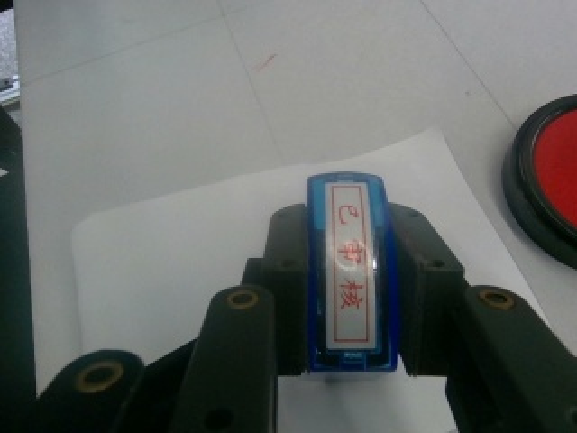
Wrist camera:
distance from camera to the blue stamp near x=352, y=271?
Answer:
approximately 0.083 m
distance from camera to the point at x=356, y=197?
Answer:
approximately 0.091 m
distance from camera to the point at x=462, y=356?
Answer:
approximately 0.069 m
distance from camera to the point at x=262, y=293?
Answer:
approximately 0.072 m
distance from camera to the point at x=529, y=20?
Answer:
approximately 0.173 m
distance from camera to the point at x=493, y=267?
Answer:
approximately 0.131 m
